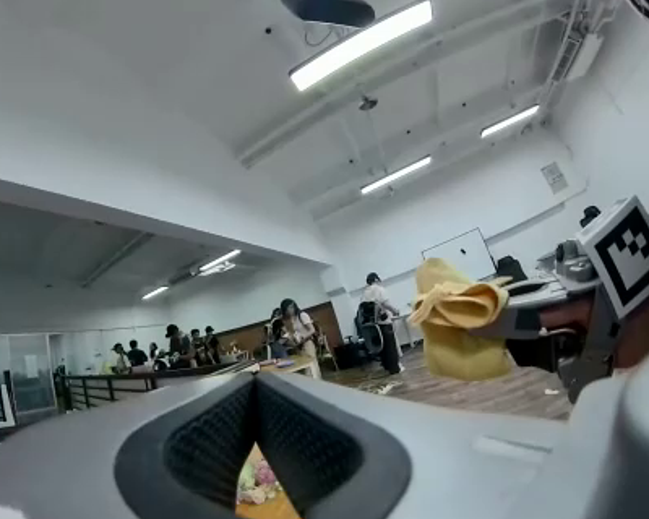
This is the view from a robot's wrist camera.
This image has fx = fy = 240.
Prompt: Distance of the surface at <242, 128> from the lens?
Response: 9.1 feet.

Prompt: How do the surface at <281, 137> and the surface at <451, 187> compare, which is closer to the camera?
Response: The surface at <281, 137>.

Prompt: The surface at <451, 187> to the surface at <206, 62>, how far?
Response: 16.5 feet.

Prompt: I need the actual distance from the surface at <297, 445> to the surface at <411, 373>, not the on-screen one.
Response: 13.5 feet.

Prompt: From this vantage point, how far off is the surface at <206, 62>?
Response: 5.9 feet.

